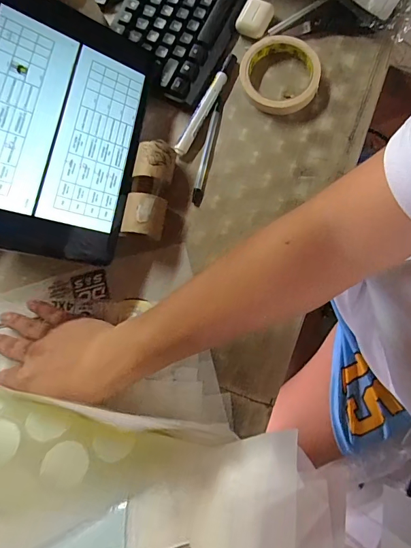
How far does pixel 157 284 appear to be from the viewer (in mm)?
433

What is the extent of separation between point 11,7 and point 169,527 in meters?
0.47

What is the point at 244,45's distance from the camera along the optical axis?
1.459 feet

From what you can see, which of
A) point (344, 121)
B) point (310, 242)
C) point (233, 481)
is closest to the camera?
point (310, 242)

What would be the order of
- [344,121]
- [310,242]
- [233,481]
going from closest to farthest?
1. [310,242]
2. [233,481]
3. [344,121]

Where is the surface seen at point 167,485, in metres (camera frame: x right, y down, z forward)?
(-0.026, 0.168, 0.355)

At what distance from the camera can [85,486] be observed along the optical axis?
356mm

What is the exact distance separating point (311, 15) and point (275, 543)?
1.757 ft

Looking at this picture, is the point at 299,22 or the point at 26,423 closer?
the point at 26,423

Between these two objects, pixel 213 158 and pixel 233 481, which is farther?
pixel 213 158

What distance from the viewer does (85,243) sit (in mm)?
391

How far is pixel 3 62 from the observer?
0.35 m

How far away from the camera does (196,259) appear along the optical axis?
426 mm

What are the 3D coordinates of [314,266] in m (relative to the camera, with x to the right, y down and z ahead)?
(0.083, -0.008, 0.278)

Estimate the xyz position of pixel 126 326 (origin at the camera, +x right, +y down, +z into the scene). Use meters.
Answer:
(-0.064, 0.040, 0.355)

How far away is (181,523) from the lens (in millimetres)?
340

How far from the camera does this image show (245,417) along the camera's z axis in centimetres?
40.7

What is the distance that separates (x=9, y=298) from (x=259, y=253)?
0.31 metres

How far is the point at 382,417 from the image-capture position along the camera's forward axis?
1.915ft

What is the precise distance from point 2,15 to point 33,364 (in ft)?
1.05

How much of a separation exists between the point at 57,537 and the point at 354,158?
17.41 inches

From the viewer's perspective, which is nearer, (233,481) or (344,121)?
(233,481)

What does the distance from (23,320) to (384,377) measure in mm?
451
